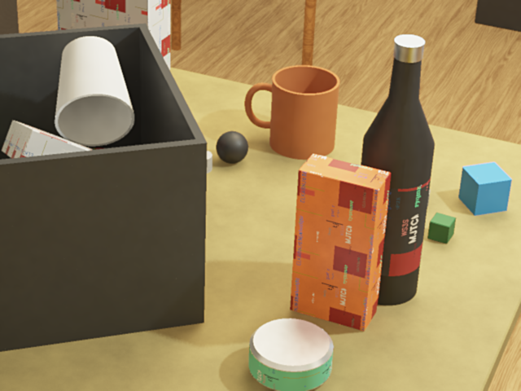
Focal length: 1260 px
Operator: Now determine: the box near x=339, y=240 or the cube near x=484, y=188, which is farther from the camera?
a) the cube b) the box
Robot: a
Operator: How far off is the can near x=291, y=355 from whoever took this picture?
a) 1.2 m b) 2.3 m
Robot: a
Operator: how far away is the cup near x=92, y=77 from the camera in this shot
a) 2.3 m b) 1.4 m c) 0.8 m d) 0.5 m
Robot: b
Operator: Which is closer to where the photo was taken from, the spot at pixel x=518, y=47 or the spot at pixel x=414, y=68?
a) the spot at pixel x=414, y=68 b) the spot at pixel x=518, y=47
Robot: a
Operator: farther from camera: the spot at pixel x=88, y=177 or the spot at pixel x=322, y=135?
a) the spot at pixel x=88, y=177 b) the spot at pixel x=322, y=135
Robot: b
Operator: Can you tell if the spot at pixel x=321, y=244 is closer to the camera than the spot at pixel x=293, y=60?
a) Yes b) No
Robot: a
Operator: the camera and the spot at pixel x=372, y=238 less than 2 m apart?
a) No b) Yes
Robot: b
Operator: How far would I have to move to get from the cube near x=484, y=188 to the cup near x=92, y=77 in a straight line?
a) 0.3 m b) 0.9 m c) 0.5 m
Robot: c
